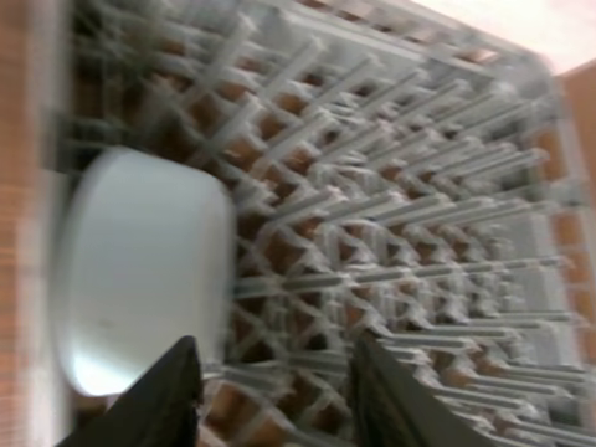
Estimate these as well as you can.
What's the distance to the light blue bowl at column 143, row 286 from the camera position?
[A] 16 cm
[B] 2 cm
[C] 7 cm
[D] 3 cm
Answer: A
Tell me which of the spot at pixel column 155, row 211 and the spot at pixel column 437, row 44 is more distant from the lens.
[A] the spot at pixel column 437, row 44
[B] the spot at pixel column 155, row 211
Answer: A
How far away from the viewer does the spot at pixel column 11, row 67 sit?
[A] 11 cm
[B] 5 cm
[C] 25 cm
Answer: C
